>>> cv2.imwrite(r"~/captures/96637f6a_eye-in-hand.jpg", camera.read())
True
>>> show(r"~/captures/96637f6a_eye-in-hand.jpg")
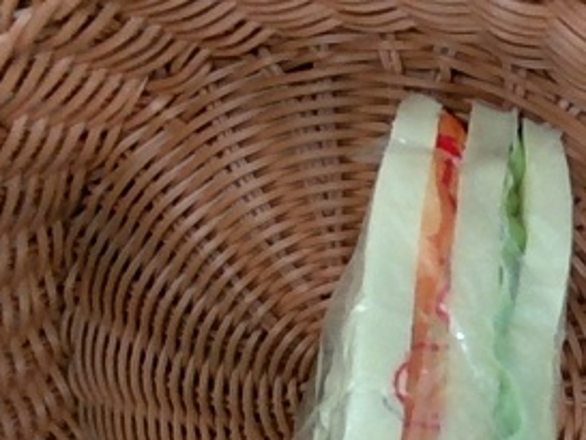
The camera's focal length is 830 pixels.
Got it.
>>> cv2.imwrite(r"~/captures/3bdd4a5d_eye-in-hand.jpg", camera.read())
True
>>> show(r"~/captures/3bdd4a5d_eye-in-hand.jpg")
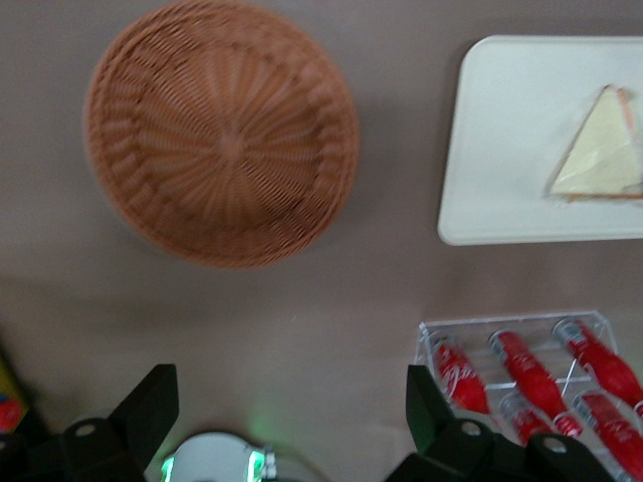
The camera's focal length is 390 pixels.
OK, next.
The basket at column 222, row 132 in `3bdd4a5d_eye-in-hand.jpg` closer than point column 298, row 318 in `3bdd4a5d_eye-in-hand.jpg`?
yes
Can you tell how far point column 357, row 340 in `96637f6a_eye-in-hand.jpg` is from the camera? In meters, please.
0.185 metres
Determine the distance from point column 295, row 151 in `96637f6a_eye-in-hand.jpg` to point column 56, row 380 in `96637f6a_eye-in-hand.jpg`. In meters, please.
0.118 metres
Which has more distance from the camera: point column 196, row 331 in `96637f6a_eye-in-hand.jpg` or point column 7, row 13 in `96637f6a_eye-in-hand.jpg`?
point column 196, row 331 in `96637f6a_eye-in-hand.jpg`
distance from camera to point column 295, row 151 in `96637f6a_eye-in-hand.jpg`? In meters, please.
0.254 metres
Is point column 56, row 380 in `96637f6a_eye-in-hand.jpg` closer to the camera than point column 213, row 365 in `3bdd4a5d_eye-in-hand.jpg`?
yes
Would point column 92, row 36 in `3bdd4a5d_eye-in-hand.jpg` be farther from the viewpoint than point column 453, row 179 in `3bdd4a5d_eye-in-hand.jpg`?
no
